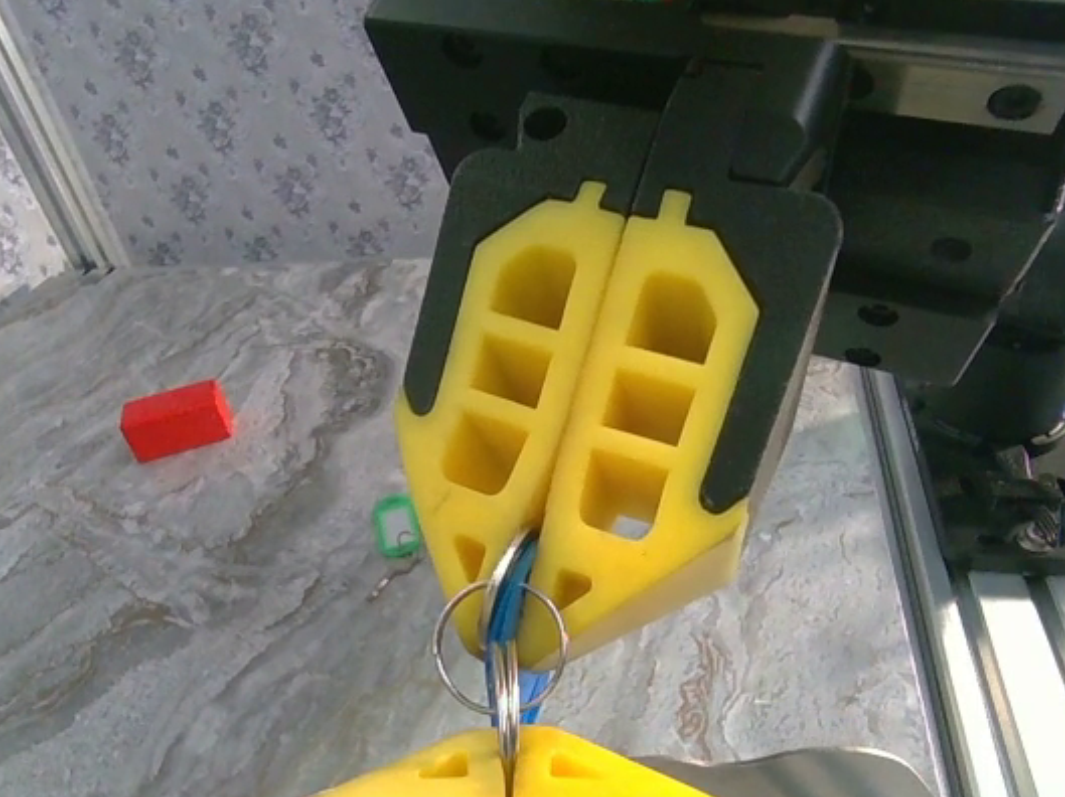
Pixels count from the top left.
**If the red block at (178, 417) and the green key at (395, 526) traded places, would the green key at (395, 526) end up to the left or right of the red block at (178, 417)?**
left

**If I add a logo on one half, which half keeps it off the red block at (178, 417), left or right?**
right

